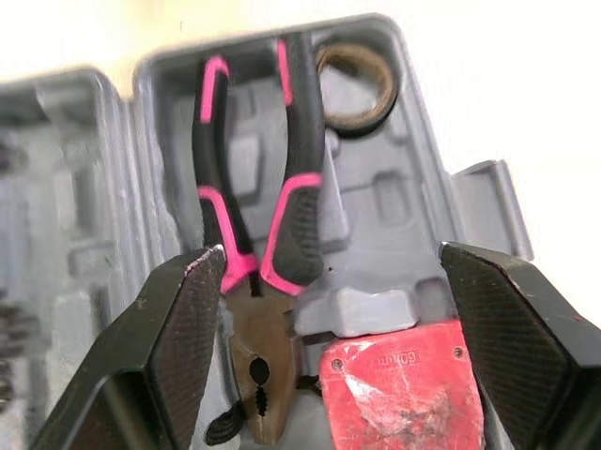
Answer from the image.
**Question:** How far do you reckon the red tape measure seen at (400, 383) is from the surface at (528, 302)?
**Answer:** Best guess: 0.082 meters.

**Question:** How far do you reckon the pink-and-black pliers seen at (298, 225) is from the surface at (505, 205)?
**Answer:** Best guess: 0.077 meters.

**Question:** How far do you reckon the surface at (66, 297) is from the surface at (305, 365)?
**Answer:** Best guess: 0.100 meters.

